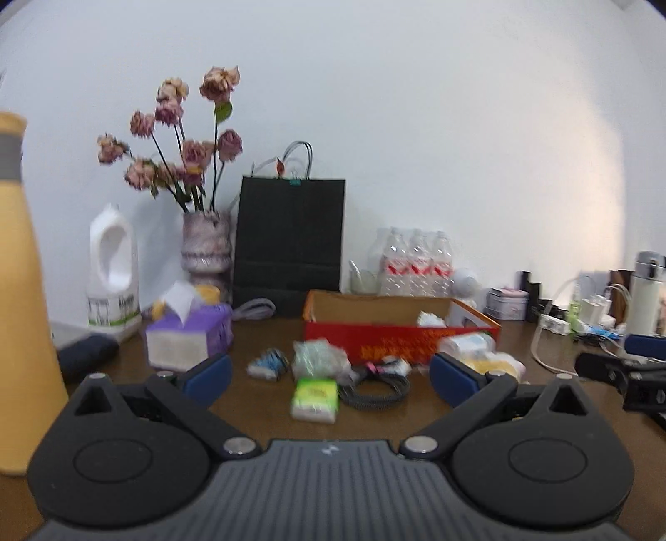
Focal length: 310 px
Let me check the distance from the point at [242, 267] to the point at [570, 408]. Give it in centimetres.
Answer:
Estimated: 71.0 centimetres.
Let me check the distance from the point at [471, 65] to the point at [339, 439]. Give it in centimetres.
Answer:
Estimated: 105.7 centimetres.
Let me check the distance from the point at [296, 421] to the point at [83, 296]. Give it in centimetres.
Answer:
Estimated: 99.2 centimetres.
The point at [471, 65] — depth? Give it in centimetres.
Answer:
I'd estimate 74.5 centimetres.
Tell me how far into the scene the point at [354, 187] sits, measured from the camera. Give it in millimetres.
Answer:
Roughly 806 millimetres from the viewpoint.
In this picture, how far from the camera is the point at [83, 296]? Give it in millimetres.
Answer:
839 millimetres from the camera.
